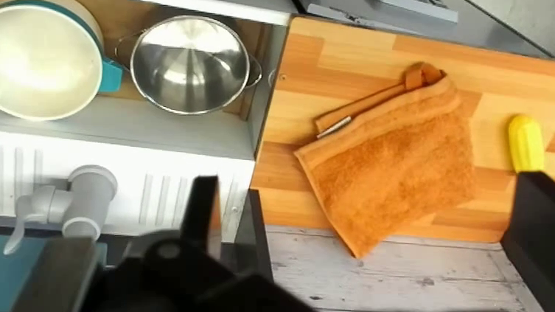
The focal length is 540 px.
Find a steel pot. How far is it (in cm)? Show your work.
Position in the image: (189, 66)
Opposite edges: (129, 65), (250, 65)
Apparent size = 250 - 129 = 121 px
Physical size: about 12.5 cm
Depth = focal length * physical size / apparent size = 540 * 12.5 / 121 = 55.8 cm
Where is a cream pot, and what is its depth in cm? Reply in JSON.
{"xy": [33, 61], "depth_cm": 56.7}
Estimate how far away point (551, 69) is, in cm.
57.0
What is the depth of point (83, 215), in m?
0.49
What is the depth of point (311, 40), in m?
0.52
